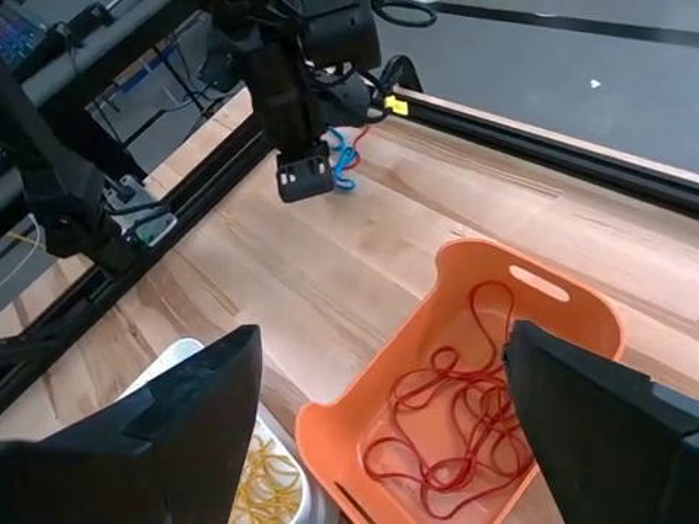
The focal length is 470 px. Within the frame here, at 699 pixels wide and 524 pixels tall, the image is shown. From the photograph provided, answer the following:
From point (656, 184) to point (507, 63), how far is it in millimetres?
1726

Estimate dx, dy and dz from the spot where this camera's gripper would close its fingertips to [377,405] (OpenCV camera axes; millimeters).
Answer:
(14, 99, 280)

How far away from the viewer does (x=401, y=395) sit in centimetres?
39.3

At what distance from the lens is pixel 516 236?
0.443m

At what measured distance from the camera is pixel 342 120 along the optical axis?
1.633 ft

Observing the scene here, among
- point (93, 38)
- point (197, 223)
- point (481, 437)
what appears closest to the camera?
point (481, 437)

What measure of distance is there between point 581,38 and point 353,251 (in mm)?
1813

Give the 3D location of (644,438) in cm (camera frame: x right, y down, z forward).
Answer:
(4.0, 2.4, 6.4)

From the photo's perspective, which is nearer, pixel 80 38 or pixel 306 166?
pixel 306 166

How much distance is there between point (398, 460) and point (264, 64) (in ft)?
1.154

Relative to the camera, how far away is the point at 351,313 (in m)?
0.464

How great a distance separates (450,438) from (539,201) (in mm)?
238

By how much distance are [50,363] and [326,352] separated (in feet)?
1.240

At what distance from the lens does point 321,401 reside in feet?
1.388

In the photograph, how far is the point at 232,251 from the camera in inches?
22.76

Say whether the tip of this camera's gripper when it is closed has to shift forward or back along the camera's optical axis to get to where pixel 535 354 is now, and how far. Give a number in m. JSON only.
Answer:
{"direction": "back", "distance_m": 0.018}

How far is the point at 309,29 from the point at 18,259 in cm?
263.7

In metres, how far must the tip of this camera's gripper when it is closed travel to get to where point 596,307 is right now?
0.251

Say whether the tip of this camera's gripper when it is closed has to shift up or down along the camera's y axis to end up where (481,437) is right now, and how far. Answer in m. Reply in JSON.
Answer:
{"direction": "down", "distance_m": 0.112}

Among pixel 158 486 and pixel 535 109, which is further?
pixel 535 109

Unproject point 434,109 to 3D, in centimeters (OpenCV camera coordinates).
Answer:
(10.2, -18.1, 56.5)

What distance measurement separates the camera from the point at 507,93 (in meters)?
1.815

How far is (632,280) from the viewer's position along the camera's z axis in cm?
38.0

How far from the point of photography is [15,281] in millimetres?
2314

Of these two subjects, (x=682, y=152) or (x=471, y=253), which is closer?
(x=471, y=253)

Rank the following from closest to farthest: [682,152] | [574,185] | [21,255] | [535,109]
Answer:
[574,185] < [682,152] < [535,109] < [21,255]

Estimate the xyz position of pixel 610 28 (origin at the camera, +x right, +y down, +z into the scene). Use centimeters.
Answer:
(100.0, -89.5, 180.7)
